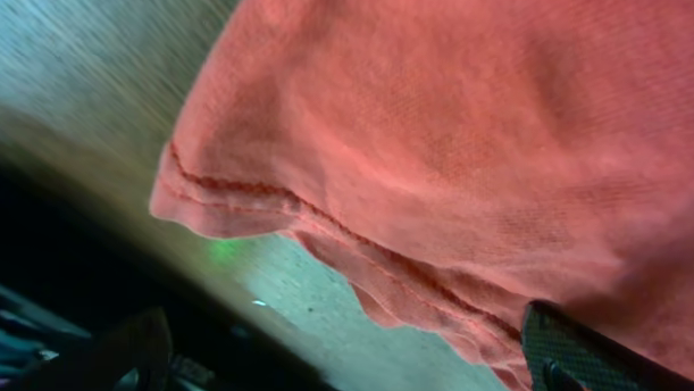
farther from viewpoint the spot at <247, 351> vs the spot at <340, 240>:
the spot at <247, 351>
farther from viewpoint the spot at <650, 333> vs the spot at <387, 375>:
the spot at <387, 375>
farther from viewpoint the spot at <454, 200> vs the spot at <395, 261>:
the spot at <395, 261>
depth reading for the spot at <40, 72>:
3.4 inches
